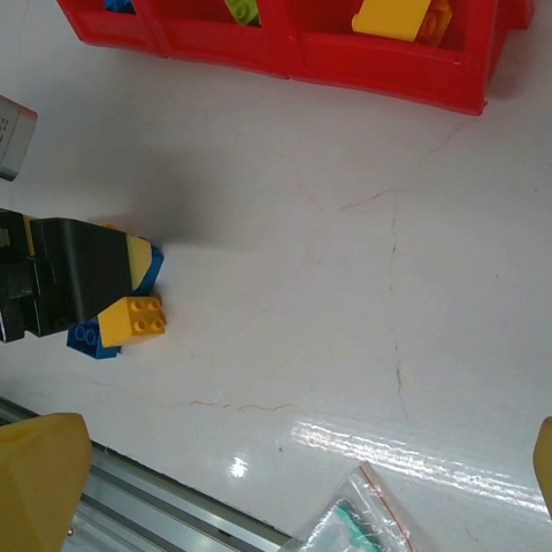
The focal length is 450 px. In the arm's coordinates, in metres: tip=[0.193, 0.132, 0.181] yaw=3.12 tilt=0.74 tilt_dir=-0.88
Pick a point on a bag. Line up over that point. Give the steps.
Bag: at (354, 528)
Going straight down, the gripper lands at: (477, 358)
Gap right in the image ≈ -0.072 m
Gap up in the image ≈ -0.106 m
Image right, in the arm's axes = (cos(yaw), sin(yaw)) = (cos(3.12), sin(3.12)) = (-1.000, 0.022)
Image up, in the arm's axes = (-sin(yaw), cos(yaw)) = (-0.022, -1.000)
Move = gap right × image right + gap up × image up = -0.072 × (-1.000, 0.022) + (-0.106) × (-0.022, -1.000) = (0.074, 0.104) m
New position = tip + move = (0.193, 0.132) + (0.074, 0.104) = (0.267, 0.236) m
Length of the move = √(0.074² + 0.104²) = 0.128 m
Lined up before the move (within 0.02 m)? 0.128 ≥ 0.02, so no
